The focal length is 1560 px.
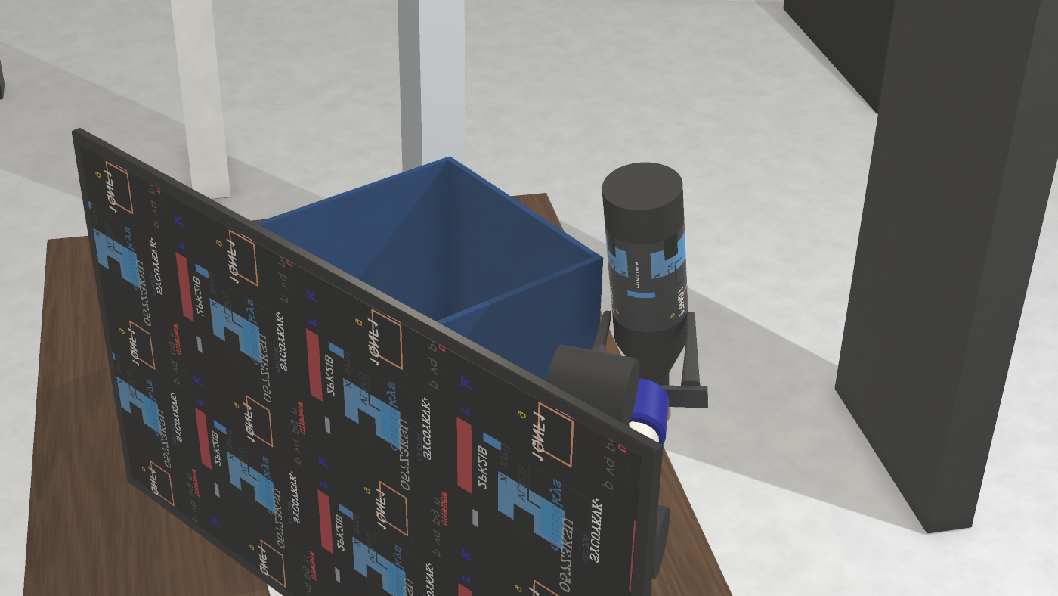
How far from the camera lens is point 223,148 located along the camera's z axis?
3709 mm

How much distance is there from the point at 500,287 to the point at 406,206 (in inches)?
5.32

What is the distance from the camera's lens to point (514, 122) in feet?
13.620

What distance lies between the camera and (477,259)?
1.718 m

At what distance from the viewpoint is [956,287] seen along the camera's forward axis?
260.4 cm

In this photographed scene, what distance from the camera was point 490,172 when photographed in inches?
154.34

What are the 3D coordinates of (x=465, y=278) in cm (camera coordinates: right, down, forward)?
(-7.2, -2.2, 175.3)

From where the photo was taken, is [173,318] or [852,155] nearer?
[173,318]

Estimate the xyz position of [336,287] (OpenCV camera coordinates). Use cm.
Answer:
(-12.6, -0.7, 102.3)

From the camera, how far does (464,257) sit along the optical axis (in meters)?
1.739

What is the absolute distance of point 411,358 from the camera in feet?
3.272

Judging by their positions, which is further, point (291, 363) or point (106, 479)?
point (106, 479)

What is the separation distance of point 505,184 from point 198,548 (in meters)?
2.439

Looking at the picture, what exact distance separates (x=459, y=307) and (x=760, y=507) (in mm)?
1260

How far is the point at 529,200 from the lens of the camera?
2.071 meters

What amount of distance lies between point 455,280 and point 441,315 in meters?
0.053

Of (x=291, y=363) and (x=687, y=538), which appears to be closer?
(x=291, y=363)

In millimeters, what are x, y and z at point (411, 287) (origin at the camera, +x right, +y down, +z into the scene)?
(-132, -12, 1749)

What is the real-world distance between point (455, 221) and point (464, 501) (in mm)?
740

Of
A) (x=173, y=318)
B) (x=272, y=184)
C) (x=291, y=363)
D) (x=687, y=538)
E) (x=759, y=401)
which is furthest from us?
(x=272, y=184)

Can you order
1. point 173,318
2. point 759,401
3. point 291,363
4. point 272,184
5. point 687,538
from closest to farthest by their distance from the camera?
point 291,363
point 173,318
point 687,538
point 759,401
point 272,184

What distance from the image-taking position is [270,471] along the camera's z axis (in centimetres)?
118.6

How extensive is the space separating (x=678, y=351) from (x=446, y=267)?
0.335 metres
